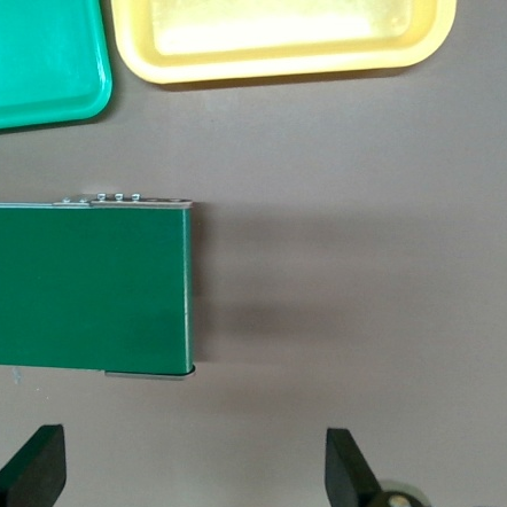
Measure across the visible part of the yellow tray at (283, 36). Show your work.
Actual size ≈ 25.8 cm
Edge pixels: (116, 42), (443, 42)
Size in pixels = 443 - 116 = 327 px
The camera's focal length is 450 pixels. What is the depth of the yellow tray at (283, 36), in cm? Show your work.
Depth = focal length · actual size / size in pixels = 450 · 25.8 / 327 = 35.5 cm
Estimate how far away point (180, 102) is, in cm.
39.5
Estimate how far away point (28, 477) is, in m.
0.122
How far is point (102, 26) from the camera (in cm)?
36.6
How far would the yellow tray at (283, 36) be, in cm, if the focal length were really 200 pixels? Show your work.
Depth = focal length · actual size / size in pixels = 200 · 25.8 / 327 = 15.8 cm
